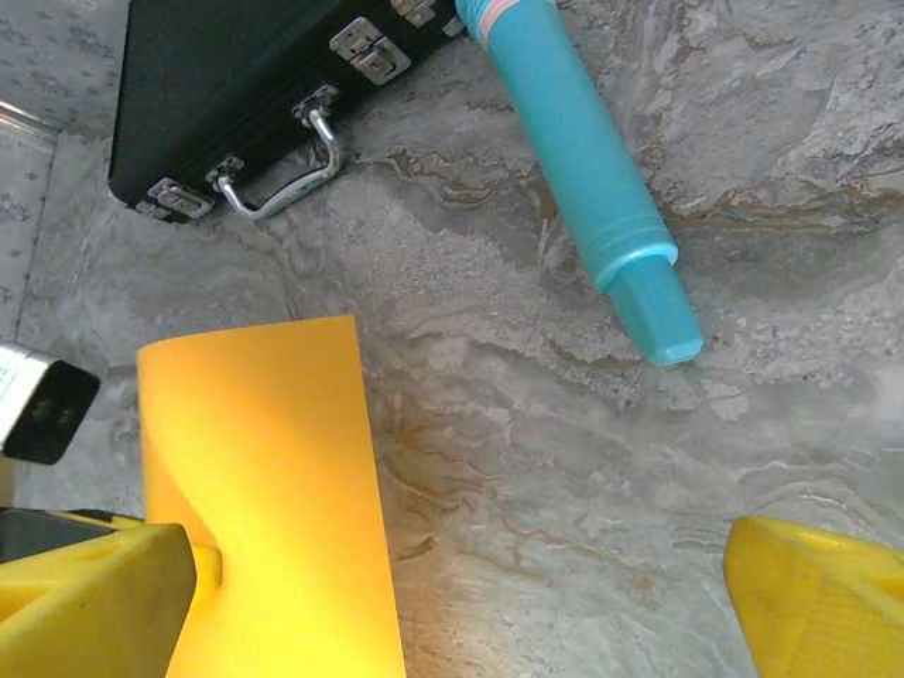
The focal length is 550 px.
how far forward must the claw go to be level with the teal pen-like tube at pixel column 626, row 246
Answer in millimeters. 117 mm forward.
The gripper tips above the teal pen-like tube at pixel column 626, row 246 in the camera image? No.
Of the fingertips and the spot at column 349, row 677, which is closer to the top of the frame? The fingertips are closer to the top edge than the spot at column 349, row 677.
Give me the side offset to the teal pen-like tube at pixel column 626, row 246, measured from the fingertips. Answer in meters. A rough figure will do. From here, 0.06 m right.
